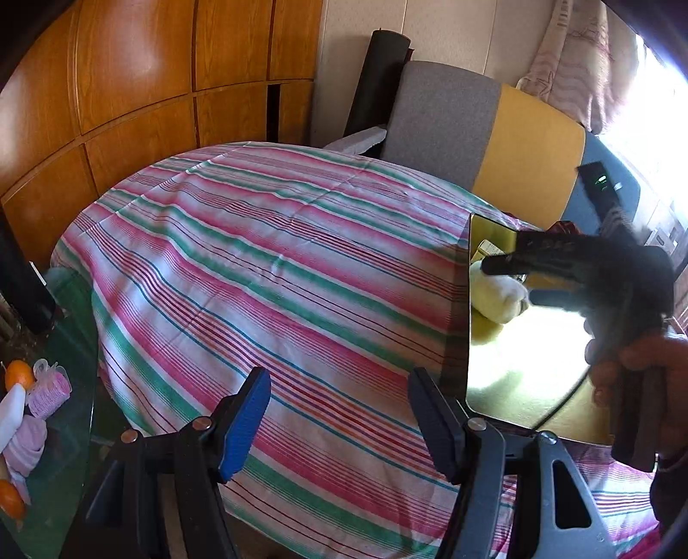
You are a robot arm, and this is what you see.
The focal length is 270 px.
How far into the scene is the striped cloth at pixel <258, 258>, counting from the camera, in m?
0.288
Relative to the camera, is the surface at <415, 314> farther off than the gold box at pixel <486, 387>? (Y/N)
Y
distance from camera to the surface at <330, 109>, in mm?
1114
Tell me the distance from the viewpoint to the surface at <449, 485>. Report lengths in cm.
14.5
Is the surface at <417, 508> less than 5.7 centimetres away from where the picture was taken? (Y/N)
N
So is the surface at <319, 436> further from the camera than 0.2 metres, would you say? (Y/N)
N
